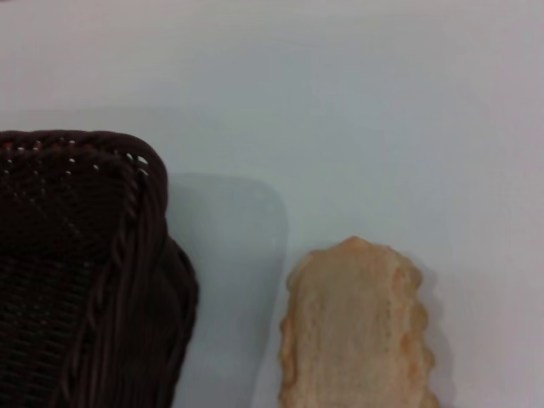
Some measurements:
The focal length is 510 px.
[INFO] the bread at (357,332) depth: 21.0 cm
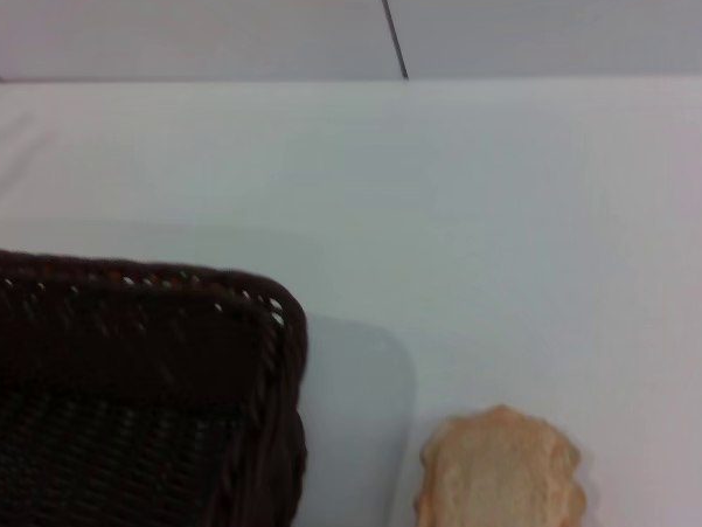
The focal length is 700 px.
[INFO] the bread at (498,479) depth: 26.5 cm
